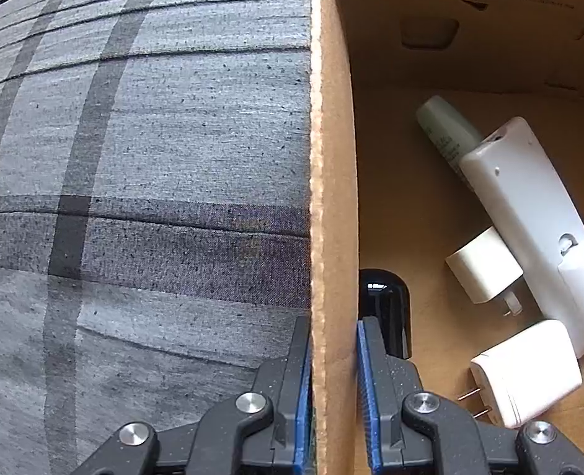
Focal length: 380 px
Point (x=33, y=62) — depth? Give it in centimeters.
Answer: 25 cm.
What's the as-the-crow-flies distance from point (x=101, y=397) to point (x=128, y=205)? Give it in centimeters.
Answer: 12 cm.
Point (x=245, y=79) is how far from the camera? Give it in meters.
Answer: 0.22 m.
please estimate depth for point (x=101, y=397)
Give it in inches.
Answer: 8 in.
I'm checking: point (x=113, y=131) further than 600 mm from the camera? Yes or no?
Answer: No.
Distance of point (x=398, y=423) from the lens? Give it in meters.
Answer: 0.07 m.
